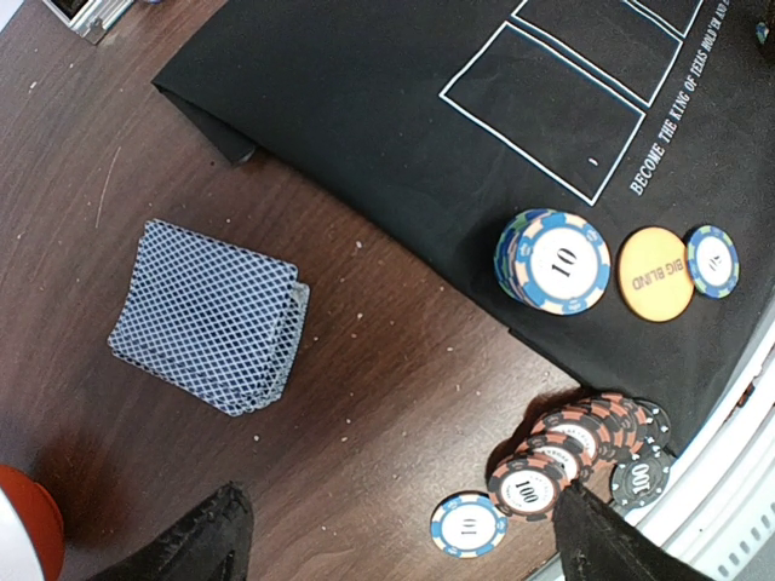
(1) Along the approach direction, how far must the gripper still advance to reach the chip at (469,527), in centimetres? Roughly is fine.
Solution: Roughly 6cm.
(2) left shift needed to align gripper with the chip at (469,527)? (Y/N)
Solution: N.
